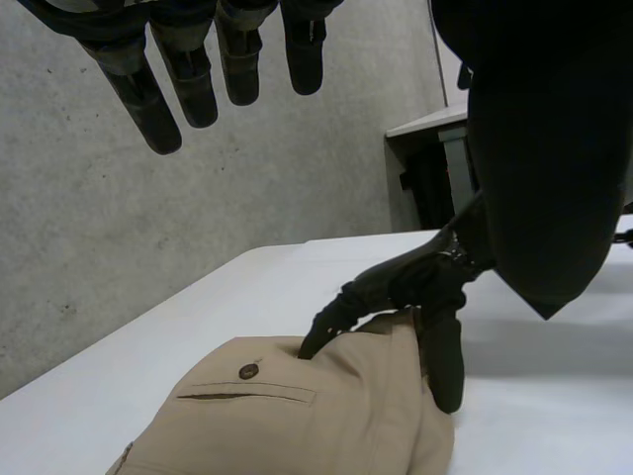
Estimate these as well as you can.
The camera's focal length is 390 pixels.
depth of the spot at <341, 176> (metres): 1.40
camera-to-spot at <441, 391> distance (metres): 0.28
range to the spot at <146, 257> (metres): 0.76
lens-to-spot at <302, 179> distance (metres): 1.20
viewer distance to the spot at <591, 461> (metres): 0.24
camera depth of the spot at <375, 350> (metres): 0.28
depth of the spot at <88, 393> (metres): 0.49
